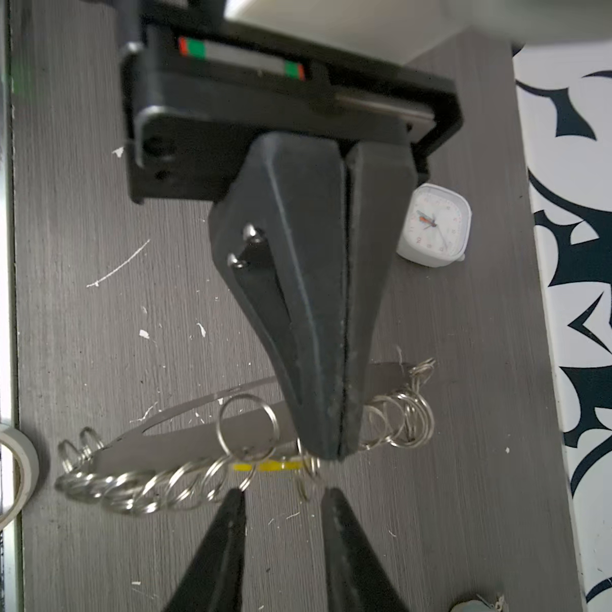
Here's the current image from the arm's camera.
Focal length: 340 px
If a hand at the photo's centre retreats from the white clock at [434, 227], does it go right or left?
left
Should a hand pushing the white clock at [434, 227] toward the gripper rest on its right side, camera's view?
yes
